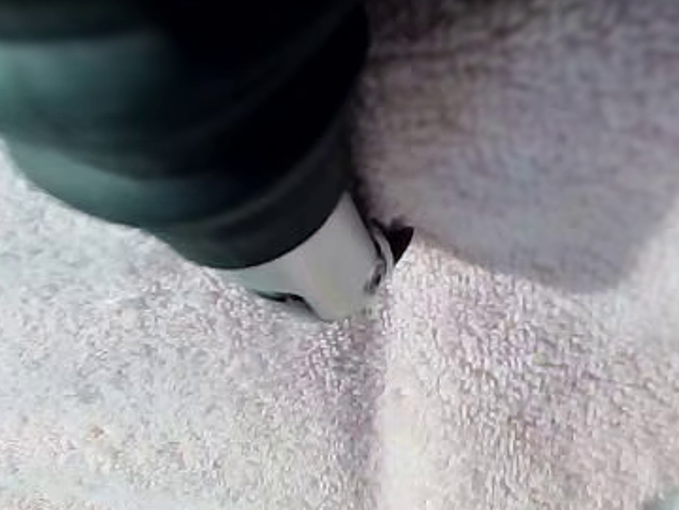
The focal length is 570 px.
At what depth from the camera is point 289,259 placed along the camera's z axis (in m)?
0.101

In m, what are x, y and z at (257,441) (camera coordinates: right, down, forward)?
(-0.019, 0.045, 0.148)

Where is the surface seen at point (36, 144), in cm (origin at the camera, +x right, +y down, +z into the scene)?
(-3.2, -1.2, 6.6)

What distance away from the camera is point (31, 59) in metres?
0.052

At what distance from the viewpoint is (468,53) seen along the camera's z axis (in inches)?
3.92

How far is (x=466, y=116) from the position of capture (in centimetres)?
10.5

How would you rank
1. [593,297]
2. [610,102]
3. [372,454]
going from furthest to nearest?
[372,454], [593,297], [610,102]

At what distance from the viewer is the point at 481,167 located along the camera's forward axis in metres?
0.109

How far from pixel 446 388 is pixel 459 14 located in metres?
0.080

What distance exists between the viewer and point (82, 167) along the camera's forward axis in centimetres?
7.2

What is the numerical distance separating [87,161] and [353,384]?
0.269 feet

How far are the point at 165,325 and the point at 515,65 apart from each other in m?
0.093

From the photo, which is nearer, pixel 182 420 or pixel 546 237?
pixel 546 237

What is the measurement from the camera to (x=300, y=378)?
0.447 feet

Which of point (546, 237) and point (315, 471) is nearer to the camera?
point (546, 237)

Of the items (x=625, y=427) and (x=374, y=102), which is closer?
(x=374, y=102)

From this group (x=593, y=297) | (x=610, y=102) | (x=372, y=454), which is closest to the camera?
(x=610, y=102)

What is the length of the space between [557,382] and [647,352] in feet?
0.072

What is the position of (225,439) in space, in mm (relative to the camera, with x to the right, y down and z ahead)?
(-27, 45, 151)

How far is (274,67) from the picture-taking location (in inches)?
2.58

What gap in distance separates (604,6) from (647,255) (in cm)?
5.1

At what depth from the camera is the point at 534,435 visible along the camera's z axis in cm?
13.5

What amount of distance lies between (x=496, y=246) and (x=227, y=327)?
0.062 m
